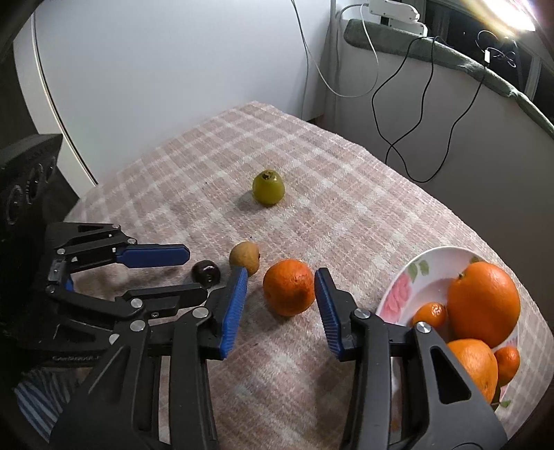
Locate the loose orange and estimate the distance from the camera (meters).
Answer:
[289, 287], 0.130 meters

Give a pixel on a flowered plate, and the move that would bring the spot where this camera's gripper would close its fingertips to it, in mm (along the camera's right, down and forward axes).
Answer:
(401, 294), offset (87, 18, -1)

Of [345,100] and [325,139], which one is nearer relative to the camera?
[325,139]

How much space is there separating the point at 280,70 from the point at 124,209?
42.3cm

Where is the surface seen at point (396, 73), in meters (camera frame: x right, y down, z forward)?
(0.261, -0.322, 0.336)

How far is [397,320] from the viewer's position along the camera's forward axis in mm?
122

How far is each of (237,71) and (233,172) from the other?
250mm

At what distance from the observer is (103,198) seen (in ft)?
0.764

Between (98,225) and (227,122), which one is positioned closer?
(98,225)

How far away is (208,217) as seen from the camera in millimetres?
209

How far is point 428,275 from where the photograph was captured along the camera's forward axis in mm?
137

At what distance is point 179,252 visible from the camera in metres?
0.154

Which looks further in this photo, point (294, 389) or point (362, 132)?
point (362, 132)

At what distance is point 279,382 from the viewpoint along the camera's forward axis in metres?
0.117

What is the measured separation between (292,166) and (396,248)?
14.9 cm

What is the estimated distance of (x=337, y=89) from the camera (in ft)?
1.667

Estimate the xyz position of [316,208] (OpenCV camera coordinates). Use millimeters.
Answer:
(38, -10, 212)

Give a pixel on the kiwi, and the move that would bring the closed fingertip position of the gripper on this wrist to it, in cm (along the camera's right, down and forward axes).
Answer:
(244, 258), offset (-2.6, -0.7, 2.9)

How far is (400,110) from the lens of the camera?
1.281ft

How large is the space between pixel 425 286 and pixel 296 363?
4.59 inches
